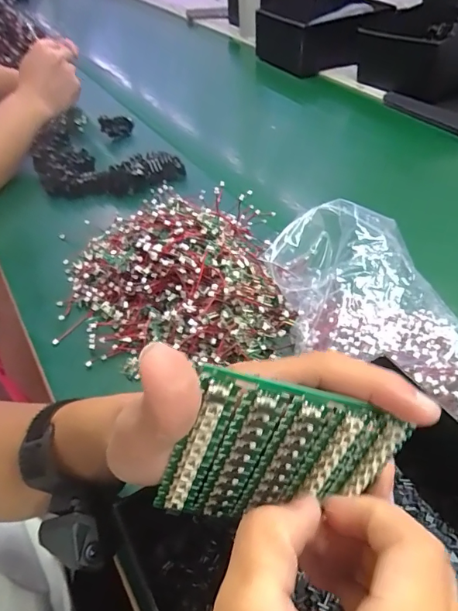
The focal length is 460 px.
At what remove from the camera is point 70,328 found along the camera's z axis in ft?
1.489

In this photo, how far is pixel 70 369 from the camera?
0.423m

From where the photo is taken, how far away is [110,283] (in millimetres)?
479

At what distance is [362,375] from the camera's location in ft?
0.547

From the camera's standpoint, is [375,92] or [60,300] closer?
[60,300]

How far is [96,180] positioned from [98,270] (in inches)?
8.23

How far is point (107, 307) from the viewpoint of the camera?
0.470 metres

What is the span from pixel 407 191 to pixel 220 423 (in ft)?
2.453

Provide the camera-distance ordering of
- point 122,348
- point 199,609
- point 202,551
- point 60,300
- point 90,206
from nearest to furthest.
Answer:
point 199,609, point 202,551, point 122,348, point 60,300, point 90,206

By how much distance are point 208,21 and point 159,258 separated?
1170mm

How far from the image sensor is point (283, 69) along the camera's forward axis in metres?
1.047

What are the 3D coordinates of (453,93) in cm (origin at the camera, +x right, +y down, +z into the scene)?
(43.5, -40.3, 92.9)

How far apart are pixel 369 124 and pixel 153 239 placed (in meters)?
0.548

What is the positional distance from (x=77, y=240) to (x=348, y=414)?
1.600ft

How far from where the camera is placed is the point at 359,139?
833 millimetres

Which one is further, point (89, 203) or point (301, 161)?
point (301, 161)

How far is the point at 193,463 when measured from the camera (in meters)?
0.178

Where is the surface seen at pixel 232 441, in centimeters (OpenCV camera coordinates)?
(0.1, 5.5, 17.7)

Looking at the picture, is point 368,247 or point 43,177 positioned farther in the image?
point 43,177

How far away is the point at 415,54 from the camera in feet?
3.010

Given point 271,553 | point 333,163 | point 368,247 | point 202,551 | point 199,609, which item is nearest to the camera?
point 271,553

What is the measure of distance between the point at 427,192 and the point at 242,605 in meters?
0.778

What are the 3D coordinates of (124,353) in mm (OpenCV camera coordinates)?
(-97, 47, 426)
